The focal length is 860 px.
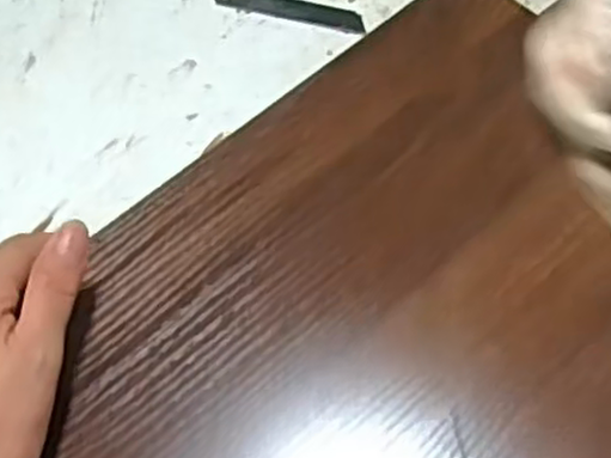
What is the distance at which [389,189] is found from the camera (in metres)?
0.411

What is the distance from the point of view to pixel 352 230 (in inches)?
15.83

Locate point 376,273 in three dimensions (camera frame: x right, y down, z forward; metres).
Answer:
(0.032, 0.020, 0.393)

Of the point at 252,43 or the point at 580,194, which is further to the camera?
the point at 252,43

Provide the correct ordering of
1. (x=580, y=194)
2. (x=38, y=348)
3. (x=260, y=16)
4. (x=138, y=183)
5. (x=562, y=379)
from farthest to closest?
(x=260, y=16) → (x=138, y=183) → (x=580, y=194) → (x=562, y=379) → (x=38, y=348)

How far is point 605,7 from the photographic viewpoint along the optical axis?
0.402 meters

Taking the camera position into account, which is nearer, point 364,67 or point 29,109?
point 364,67

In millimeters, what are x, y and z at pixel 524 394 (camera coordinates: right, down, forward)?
(92, 69, 362)

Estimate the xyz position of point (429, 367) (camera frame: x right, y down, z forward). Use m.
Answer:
(0.054, 0.060, 0.372)

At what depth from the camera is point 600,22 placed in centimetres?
40.1

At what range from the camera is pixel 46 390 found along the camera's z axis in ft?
1.063

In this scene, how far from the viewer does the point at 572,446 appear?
1.149 feet

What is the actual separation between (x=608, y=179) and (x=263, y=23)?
9.05 inches

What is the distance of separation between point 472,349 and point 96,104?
0.847 ft

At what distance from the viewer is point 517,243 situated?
39.9cm

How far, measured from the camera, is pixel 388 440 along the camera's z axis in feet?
1.167

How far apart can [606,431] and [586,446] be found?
0.037ft

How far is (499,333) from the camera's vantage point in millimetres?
378

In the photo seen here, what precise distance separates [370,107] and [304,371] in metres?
0.140

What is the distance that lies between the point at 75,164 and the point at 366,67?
16.9cm

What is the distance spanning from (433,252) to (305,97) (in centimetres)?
10.6

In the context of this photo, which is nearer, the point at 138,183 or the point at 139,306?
the point at 139,306

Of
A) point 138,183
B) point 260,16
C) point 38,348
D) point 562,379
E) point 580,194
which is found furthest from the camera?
point 260,16
